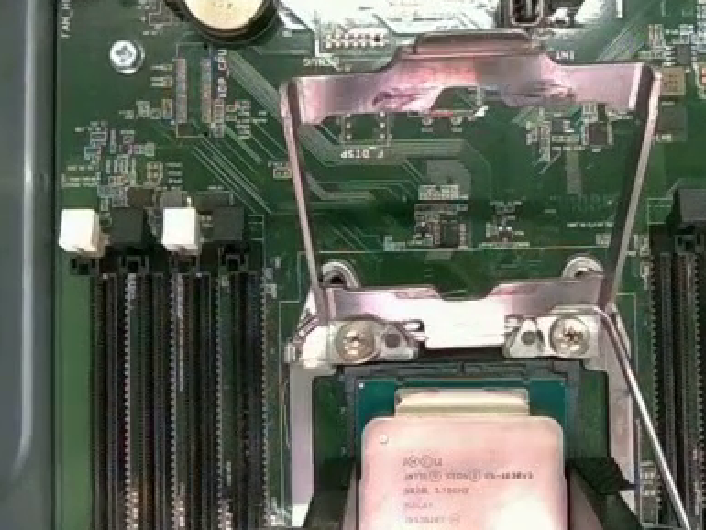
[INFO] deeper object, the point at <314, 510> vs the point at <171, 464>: The point at <171, 464>.
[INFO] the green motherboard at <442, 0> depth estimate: 6.4 inches.
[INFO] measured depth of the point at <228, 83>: 6.5 inches.
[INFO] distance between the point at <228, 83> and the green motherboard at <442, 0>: 2.1 inches.
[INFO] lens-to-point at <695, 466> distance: 6.2 inches.
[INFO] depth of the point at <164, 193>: 6.6 inches.
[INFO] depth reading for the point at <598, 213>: 6.3 inches.
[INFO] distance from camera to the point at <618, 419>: 6.3 inches.
